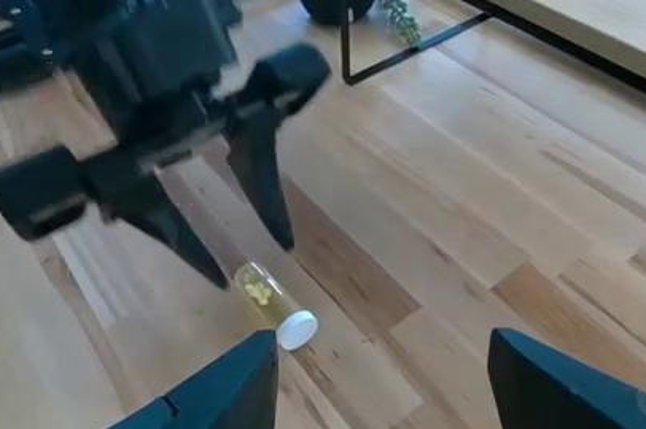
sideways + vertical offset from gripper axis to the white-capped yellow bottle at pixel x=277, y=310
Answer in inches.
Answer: Left: 2.1 inches and down: 3.7 inches.
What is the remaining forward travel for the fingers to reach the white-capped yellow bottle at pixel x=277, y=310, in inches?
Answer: 8.4 inches.
